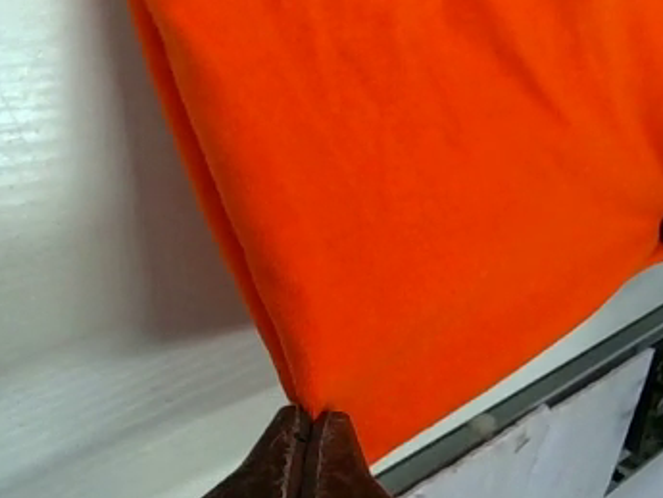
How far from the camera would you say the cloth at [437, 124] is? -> Around 210 millimetres
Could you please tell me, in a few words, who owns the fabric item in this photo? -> I can't tell from the photo.
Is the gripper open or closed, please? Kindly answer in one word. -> Closed
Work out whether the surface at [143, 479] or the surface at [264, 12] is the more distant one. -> The surface at [143, 479]
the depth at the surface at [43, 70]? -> Around 150 millimetres
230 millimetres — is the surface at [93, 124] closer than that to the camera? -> Yes
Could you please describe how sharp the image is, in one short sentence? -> The image is somewhat soft and blurry.
